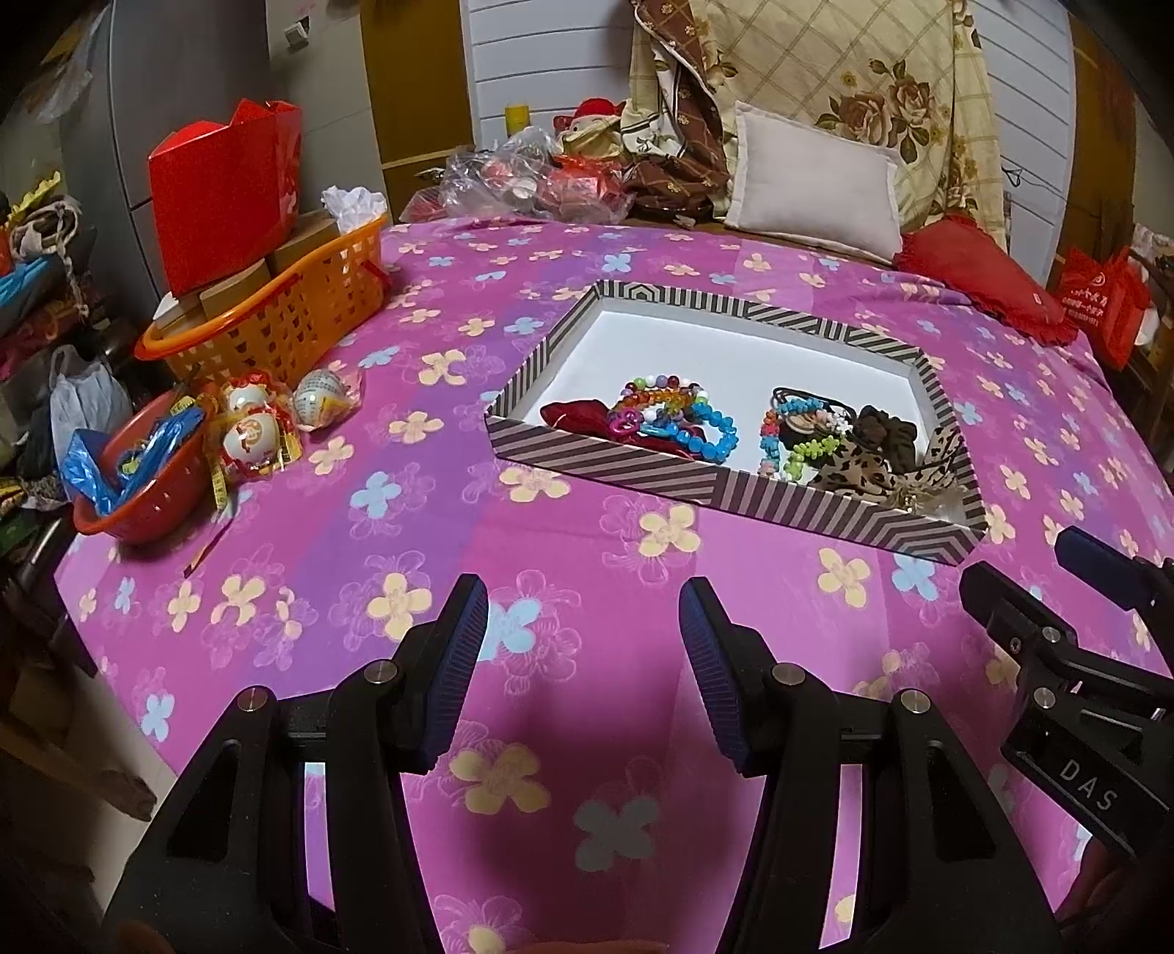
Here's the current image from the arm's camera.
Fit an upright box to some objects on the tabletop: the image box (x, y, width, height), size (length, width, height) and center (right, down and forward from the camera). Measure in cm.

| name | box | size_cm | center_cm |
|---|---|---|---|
| striped cardboard box | [486, 280, 501, 285] | [31.5, 9.3, 3.1] | [10.2, -1.3, 27.0] |

